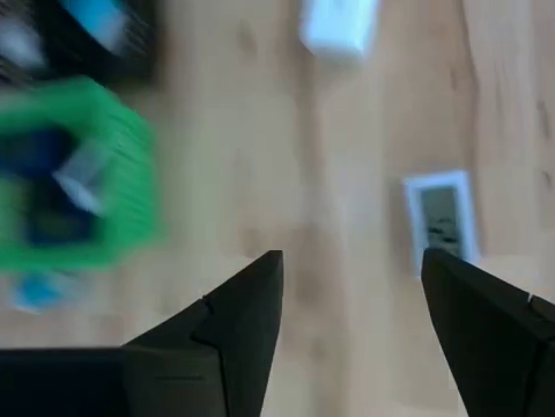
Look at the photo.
Question: Give the straight-line distance between the green basket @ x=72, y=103 and the tool tip. I need it in cm.
Answer: 23.6

